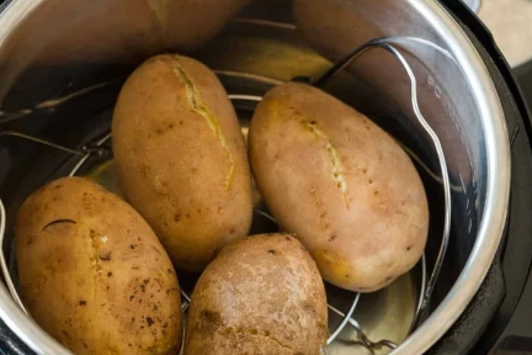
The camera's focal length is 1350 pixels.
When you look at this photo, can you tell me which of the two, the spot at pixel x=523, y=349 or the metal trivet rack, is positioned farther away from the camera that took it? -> metal trivet rack
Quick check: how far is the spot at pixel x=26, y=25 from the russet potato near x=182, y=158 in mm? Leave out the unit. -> 85
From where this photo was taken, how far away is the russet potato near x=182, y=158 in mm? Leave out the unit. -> 571
